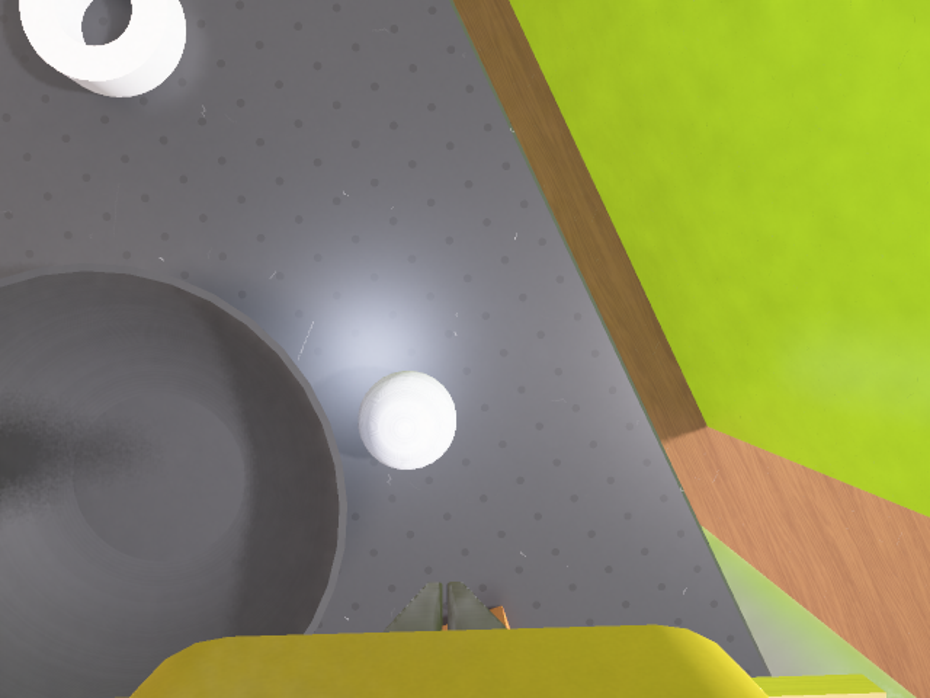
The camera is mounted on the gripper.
Are the gripper and the ball aligned to within 1.7 cm? (yes/no)

no

How far left or right of the fingertips is the bowl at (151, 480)? [cm]

13.4 cm left

Determine the lateral and vertical displacement of the end effector required to align it with the point at (144, 243) in the gripper's own frame. [cm]

13.7 cm left, 10.3 cm up

What forward advance puts the fingertips level with the point at (144, 243)? [cm]

14.8 cm

Does the extended centerline of the gripper come within 5 cm of the point at (227, 579)? (yes/no)

no

how much distance between gripper fingers and the roll of tape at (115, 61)
[cm]

25.6 cm

